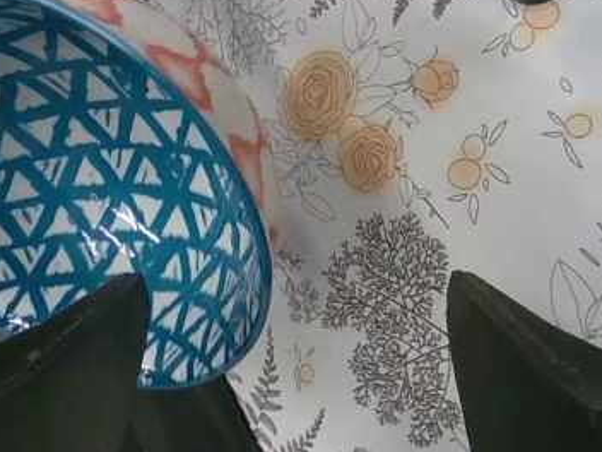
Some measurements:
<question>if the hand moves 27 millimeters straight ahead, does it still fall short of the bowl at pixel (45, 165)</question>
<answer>Yes</answer>
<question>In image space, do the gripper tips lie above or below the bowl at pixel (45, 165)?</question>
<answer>Below</answer>
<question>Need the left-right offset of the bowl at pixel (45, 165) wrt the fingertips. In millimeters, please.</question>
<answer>Left: 77 millimeters</answer>
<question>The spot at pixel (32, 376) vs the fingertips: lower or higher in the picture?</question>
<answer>Lower</answer>
